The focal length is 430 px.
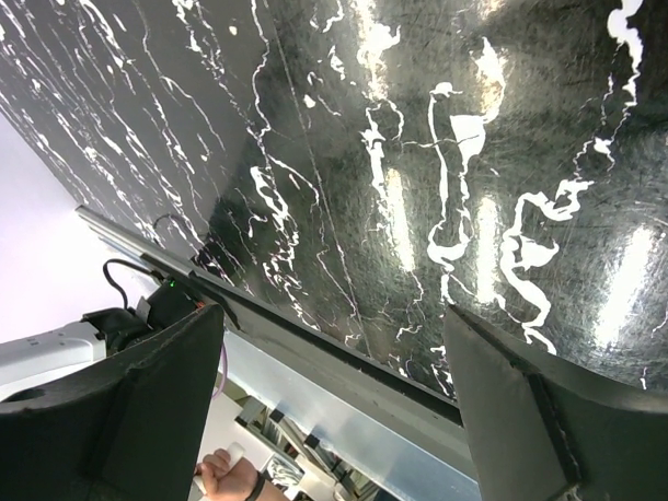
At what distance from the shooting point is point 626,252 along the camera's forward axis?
0.157 m

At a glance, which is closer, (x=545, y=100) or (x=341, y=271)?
(x=545, y=100)

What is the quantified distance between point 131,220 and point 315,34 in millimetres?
476

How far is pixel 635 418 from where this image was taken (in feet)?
0.175

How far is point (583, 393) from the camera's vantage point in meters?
0.071

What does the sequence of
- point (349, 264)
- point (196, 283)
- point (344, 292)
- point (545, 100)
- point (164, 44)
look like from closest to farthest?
point (545, 100)
point (164, 44)
point (349, 264)
point (344, 292)
point (196, 283)

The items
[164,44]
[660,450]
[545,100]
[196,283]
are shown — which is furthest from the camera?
[196,283]

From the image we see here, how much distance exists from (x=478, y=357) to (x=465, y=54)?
9.9 cm

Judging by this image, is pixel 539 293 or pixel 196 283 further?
pixel 196 283

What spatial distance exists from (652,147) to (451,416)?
1.008 feet

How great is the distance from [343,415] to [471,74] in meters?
0.541

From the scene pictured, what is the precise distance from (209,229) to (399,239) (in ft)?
0.765

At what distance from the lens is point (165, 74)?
26.7 cm

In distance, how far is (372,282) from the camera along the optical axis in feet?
0.957

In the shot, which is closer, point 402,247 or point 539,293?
point 539,293

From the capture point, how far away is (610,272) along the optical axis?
0.168m

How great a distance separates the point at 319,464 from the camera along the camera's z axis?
103.5cm

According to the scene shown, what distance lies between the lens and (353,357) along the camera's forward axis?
1.452ft

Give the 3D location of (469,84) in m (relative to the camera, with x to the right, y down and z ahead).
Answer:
(0.048, -0.058, 0.151)

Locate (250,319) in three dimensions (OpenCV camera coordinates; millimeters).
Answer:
(-107, 89, 546)

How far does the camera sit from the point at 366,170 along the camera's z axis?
0.706ft

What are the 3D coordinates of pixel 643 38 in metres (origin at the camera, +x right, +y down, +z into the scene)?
(0.082, -0.056, 0.112)

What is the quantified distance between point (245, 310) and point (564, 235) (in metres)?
0.424
